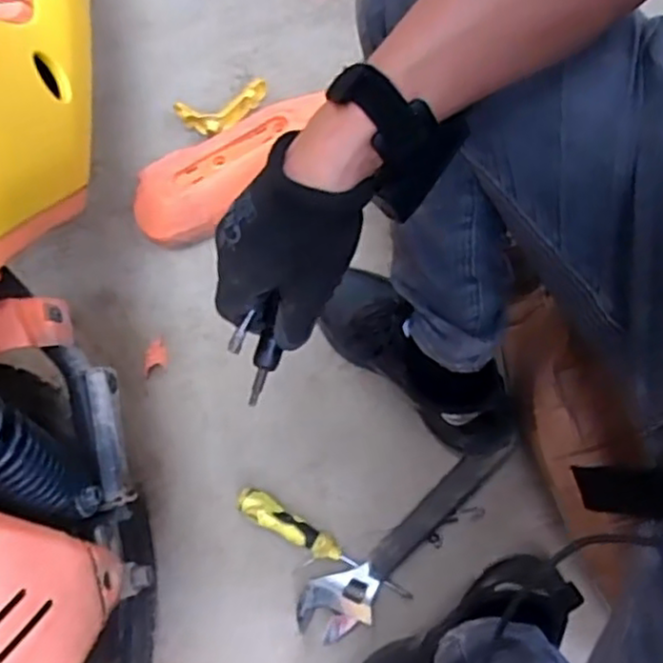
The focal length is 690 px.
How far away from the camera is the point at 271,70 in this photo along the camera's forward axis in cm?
90.1

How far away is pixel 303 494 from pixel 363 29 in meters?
0.48

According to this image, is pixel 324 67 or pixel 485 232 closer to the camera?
pixel 485 232

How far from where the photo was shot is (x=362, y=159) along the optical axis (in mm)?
367

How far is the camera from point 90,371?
54.0 centimetres

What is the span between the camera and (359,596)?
2.285ft

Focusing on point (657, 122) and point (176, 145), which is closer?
point (657, 122)

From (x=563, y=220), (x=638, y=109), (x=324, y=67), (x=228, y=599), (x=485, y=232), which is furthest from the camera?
(x=324, y=67)

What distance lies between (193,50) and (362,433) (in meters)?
0.56

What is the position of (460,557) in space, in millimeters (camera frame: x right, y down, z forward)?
(138, 242, 737)

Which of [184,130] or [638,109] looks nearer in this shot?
[638,109]

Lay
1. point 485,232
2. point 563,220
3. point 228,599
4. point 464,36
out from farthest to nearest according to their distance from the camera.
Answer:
point 228,599 > point 485,232 > point 563,220 > point 464,36

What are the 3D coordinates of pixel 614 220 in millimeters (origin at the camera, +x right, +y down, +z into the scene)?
(180, -71, 439)

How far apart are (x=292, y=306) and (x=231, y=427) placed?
404 mm

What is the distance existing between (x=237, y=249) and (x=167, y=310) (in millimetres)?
444

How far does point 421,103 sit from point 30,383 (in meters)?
0.44

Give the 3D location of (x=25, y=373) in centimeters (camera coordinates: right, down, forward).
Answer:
(-27.5, 3.8, 61.9)

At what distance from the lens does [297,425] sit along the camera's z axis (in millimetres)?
785

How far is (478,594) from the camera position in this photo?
25.77 inches

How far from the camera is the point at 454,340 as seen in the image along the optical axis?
0.62m

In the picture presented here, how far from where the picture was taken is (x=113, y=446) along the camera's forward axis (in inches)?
20.89

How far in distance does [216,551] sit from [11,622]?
34.9cm

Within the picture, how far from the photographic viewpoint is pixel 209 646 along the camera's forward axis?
2.362 ft
